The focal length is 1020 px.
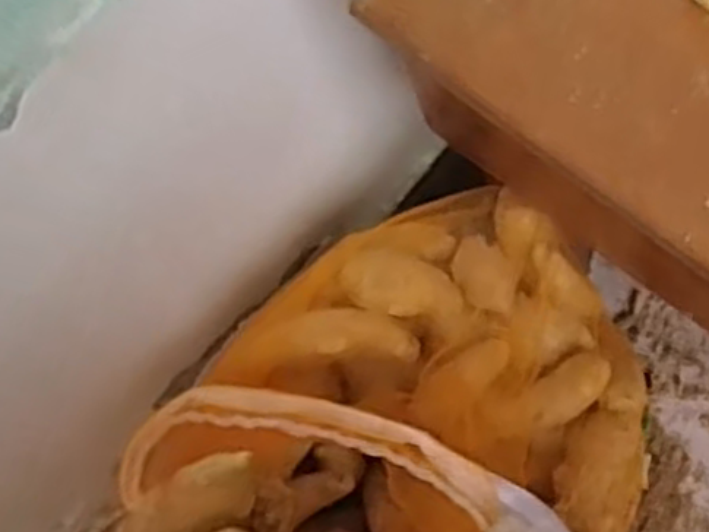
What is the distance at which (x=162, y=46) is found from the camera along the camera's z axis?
0.443 m

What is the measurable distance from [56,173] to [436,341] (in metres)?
0.220

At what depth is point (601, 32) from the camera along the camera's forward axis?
15.10 inches

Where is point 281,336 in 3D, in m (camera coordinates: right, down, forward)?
(-0.031, 0.035, 0.556)

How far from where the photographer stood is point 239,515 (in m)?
0.455

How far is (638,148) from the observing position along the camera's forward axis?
0.367 meters

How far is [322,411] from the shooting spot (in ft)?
1.669

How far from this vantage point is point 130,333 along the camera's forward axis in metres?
0.562

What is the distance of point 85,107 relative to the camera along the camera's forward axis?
0.436m

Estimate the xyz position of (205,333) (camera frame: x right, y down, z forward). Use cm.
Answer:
(-7.4, 3.6, 62.1)

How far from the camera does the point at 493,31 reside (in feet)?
1.279

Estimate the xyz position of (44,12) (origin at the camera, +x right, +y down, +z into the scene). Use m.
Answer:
(-0.100, -0.089, 0.393)

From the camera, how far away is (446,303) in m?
0.557
